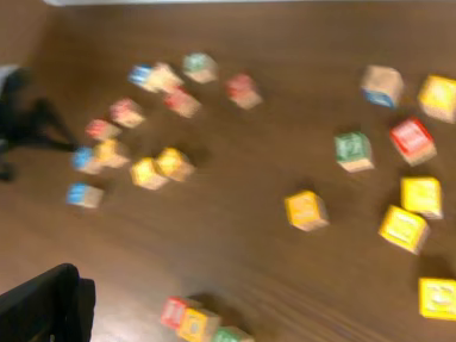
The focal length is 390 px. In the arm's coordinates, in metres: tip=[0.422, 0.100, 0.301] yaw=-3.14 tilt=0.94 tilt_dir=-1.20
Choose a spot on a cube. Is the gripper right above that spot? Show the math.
Cube: at (439, 292)
Spot straight below the gripper: (422, 312)
Gap right in the picture ≈ 0.019 m
Gap up in the picture ≈ 0.015 m
Picture right, in the arm's axes = (cos(yaw), sin(yaw)) = (cos(-3.14), sin(-3.14)) = (-1.000, -0.002)
Picture up, in the arm's axes = (-sin(yaw), cos(yaw)) = (0.002, -1.000)
Move = gap right × picture right + gap up × picture up = 0.019 × (-1.000, -0.002) + 0.015 × (0.002, -1.000) = (-0.019, -0.015) m
Goal = tip + move = (0.422, 0.100) + (-0.019, -0.015) = (0.403, 0.085) m
Length of the move = √((-0.019)² + (-0.015)²) = 0.024 m
Lined up (within 0.02 m)? 0.024 ≥ 0.02, so no
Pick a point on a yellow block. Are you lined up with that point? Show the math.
Yellow block: at (406, 227)
Spot straight below the gripper: (422, 312)
Gap right in the picture ≈ 0.000 m
Gap up in the picture ≈ 0.072 m
Picture right, in the arm's axes = (cos(yaw), sin(yaw)) = (cos(-3.14), sin(-3.14)) = (-1.000, -0.002)
Picture up, in the arm's axes = (-sin(yaw), cos(yaw)) = (0.002, -1.000)
Move = gap right × picture right + gap up × picture up = 0.000 × (-1.000, -0.002) + 0.072 × (0.002, -1.000) = (0.000, -0.072) m
Goal = tip + move = (0.422, 0.100) + (0.000, -0.072) = (0.422, 0.028) m
Length of the move = √(0.000² + (-0.072)²) = 0.072 m
Lined up (within 0.02 m)? 0.072 ≥ 0.02, so no
